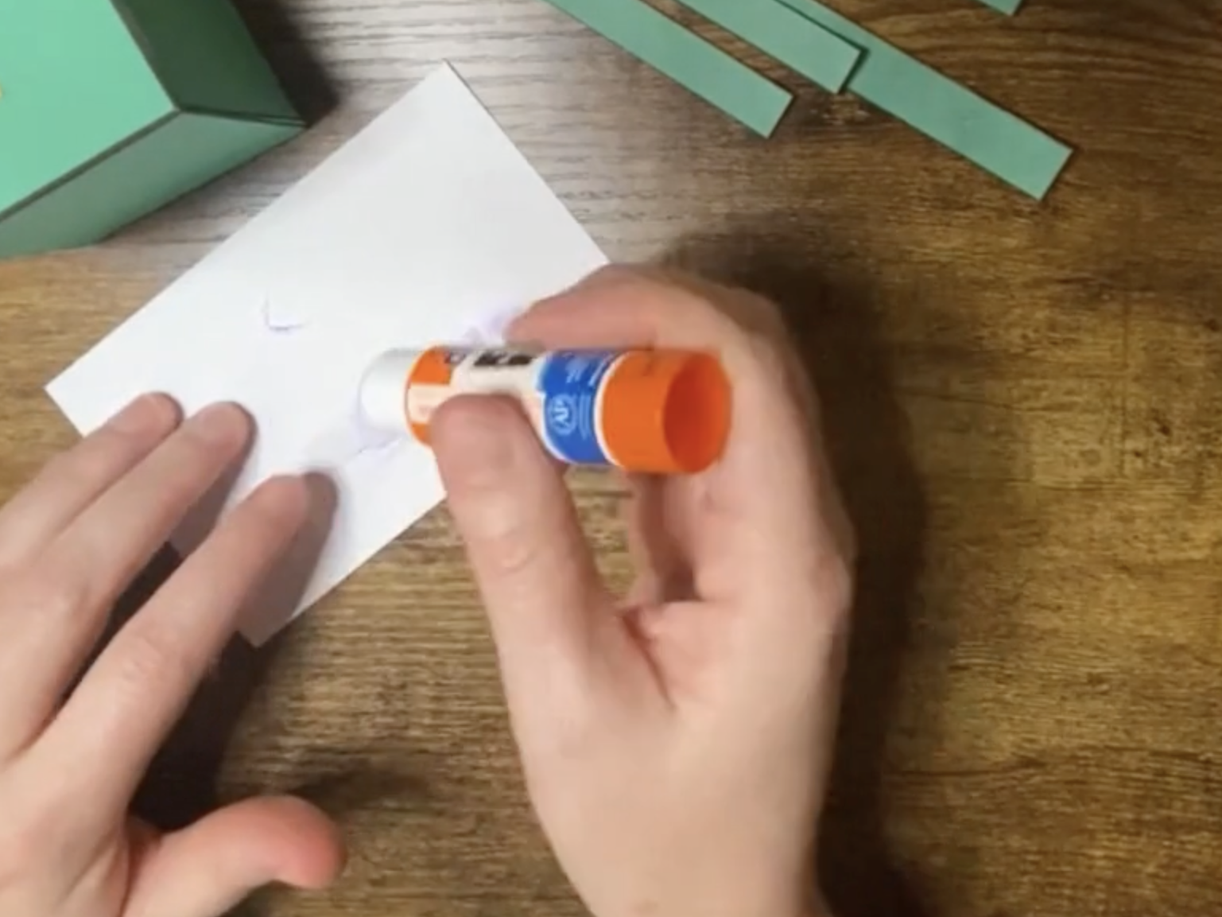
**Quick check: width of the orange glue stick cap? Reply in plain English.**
The orange glue stick cap: about 2.5 centimetres.

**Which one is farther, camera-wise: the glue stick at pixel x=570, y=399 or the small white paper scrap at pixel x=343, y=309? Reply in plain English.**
The small white paper scrap, it's more distant.

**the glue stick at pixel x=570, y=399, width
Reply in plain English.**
Around 2.0 centimetres across.

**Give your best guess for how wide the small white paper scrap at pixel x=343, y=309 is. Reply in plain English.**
I'd say 7.3 centimetres.

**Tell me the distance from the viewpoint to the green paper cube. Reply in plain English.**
51.9 centimetres from the camera.

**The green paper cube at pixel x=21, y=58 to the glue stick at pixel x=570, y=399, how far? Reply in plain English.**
It comes to 12.9 centimetres.

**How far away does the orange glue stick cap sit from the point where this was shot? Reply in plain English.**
Maybe 48.0 centimetres.

